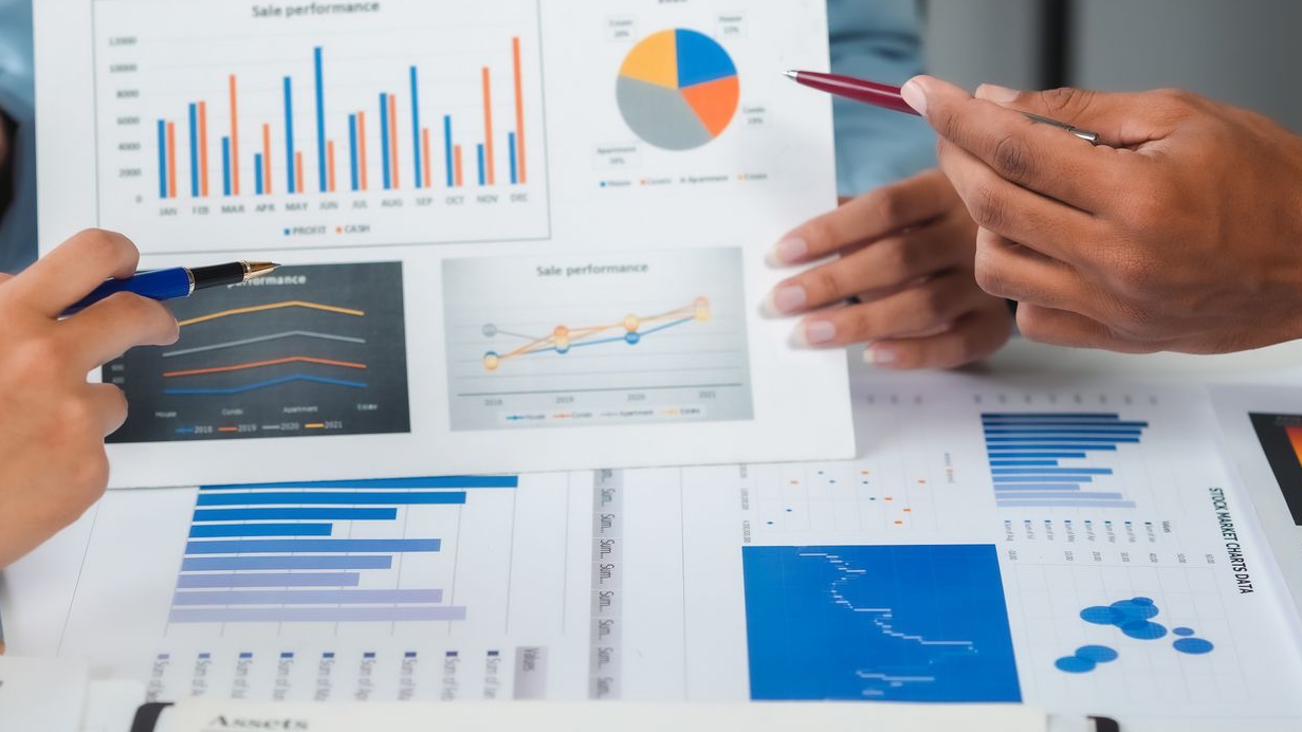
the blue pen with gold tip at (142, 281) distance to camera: 0.98m
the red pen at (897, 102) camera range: 1.02m
